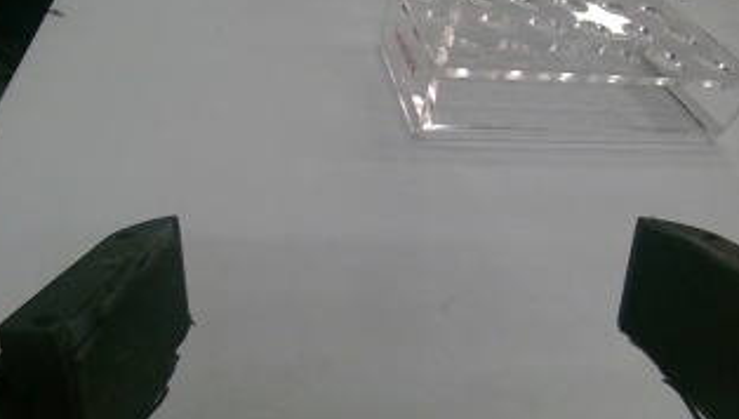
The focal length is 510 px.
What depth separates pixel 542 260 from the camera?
0.590 ft

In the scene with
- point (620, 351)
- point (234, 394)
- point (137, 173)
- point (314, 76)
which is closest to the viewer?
point (234, 394)

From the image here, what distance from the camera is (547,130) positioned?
23.4 centimetres

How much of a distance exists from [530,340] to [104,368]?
0.12 meters

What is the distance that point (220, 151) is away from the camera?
192mm

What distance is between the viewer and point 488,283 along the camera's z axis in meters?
0.17

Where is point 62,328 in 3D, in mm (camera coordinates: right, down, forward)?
(-36, 14, 58)

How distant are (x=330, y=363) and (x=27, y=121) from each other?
0.489 feet

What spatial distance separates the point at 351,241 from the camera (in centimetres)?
17.1

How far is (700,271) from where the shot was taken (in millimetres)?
83

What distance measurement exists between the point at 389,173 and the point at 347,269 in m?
0.05

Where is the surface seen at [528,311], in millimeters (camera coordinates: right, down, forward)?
(50, 33, 162)

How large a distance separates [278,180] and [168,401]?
88 mm

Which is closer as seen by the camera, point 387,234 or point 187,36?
point 387,234

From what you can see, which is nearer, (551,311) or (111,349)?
(111,349)

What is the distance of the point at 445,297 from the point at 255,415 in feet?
0.22

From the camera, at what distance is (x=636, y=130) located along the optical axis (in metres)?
0.25

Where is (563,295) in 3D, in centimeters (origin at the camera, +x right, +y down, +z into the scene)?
(6.4, 2.8, 17.0)

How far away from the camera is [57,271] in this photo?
0.14 meters

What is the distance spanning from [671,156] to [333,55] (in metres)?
0.17

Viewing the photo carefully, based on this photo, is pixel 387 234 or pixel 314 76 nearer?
pixel 387 234

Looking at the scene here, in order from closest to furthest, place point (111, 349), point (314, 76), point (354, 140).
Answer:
point (111, 349)
point (354, 140)
point (314, 76)

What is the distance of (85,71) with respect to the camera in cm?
21.5
